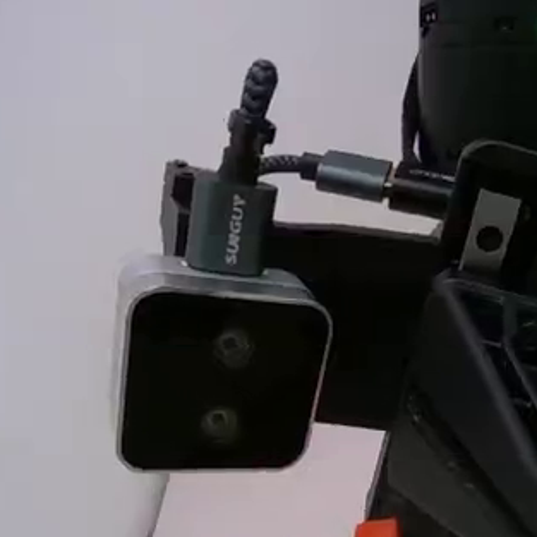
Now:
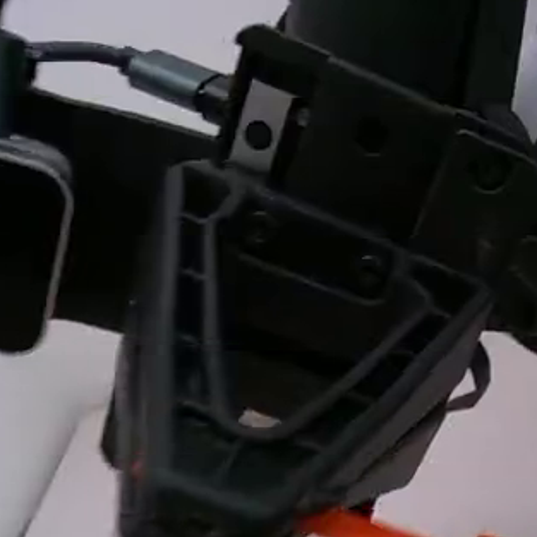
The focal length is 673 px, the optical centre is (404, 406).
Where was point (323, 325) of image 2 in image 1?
moved
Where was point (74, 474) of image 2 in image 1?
[184, 485]
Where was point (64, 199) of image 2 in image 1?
moved
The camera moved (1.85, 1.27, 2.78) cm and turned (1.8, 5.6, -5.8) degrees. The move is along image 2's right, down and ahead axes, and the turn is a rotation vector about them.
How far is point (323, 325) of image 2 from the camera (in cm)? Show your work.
In image 1: it moved, so can't triangulate
Estimated depth ≈ 12.5 cm
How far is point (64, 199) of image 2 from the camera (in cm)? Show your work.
In image 1: it moved, so can't triangulate
Estimated depth ≈ 13.2 cm
